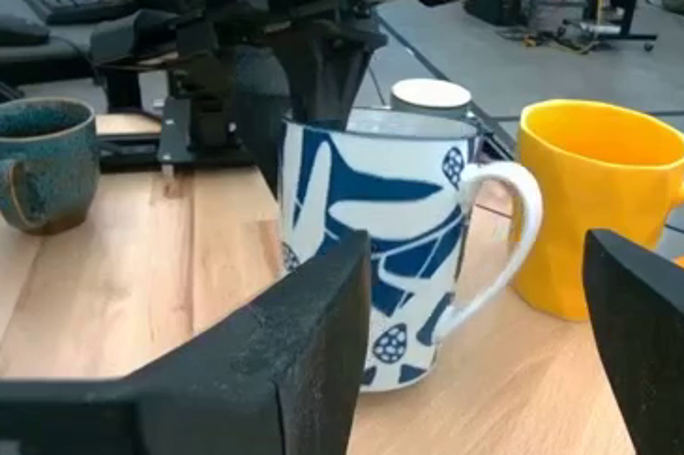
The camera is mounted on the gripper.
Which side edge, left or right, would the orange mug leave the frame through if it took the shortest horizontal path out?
Right.
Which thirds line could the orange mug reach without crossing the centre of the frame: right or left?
Right.
